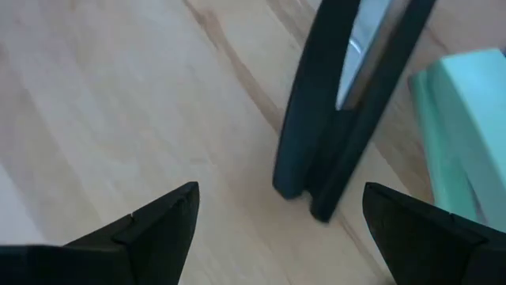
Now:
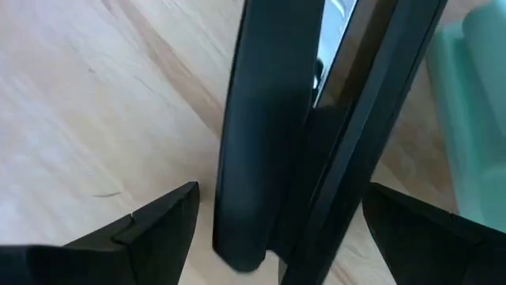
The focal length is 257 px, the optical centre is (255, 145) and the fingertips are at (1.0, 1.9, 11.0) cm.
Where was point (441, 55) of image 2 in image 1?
[418, 89]
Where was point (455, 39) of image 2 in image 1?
[424, 79]
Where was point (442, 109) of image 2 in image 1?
[419, 122]
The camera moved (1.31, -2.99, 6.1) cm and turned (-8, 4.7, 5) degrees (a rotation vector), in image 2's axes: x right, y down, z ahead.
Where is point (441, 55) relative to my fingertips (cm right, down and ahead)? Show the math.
In image 1: (418, 89)
Lens distortion: small
With the camera's turn undone = (418, 89) rotated by (8, -4.7, -5) degrees = (389, 40)
Parallax in x = 389 - 441 = -52 px
Pixels from centre = 389 - 255 = 134 px
Depth = (focal length * move right - pixels from centre * move ahead) / parallax = (257 * 1.31 - 134 * 6.1) / (-52) = (336.67 - 817.4) / (-52) = -480.73 / (-52) = 9.2 cm
Right of the camera = (x - centre x) * depth / focal length = (441 - 255) * 9.2 / 257 = 6.7 cm
Down from the camera = (y - centre y) * depth / focal length = (55 - 145) * 9.2 / 257 = -3.2 cm
Offset = (right, down, depth) - fingertips = (6.7, -3.2, 9.2) - (1.0, 1.9, 11.0) = (5.7, -5.1, -1.8) cm
Is that point where the fingertips would close? no
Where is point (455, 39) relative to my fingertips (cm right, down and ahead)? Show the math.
In image 1: (424, 79)
Lens distortion: small
With the camera's turn undone = (424, 79) rotated by (8, -4.7, -5) degrees = (395, 29)
Parallax in x = 395 - 455 = -60 px
Pixels from centre = 395 - 255 = 140 px
Depth = (focal length * move right - pixels from centre * move ahead) / parallax = (257 * 1.31 - 140 * 6.1) / (-60) = (336.67 - 854) / (-60) = -517.33 / (-60) = 8.6 cm
Right of the camera = (x - centre x) * depth / focal length = (455 - 255) * 8.6 / 257 = 6.7 cm
Down from the camera = (y - centre y) * depth / focal length = (39 - 145) * 8.6 / 257 = -3.5 cm
Offset = (right, down, depth) - fingertips = (6.7, -3.5, 8.6) - (1.0, 1.9, 11.0) = (5.7, -5.4, -2.4) cm
Is that point where the fingertips would close? no
